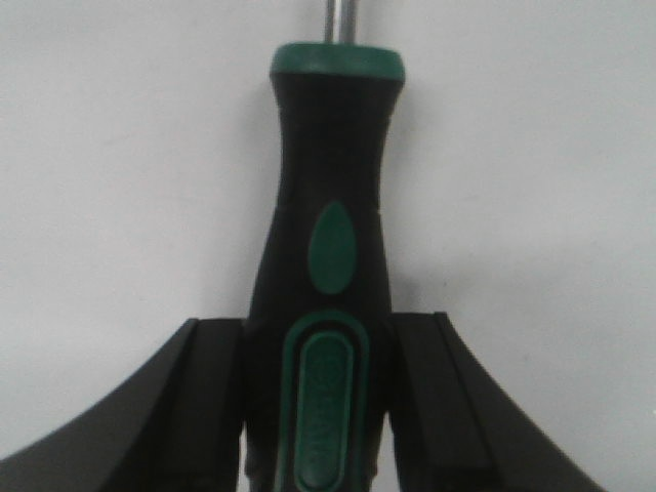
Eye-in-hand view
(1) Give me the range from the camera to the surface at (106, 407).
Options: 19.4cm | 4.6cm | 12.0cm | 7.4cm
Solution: 7.4cm
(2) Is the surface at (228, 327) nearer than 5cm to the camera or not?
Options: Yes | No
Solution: No
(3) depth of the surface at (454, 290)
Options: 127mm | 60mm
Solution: 127mm
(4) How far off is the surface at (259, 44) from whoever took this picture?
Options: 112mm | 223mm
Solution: 112mm
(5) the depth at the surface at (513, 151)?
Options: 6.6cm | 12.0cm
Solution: 12.0cm
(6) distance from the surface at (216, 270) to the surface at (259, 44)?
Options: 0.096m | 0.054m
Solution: 0.054m
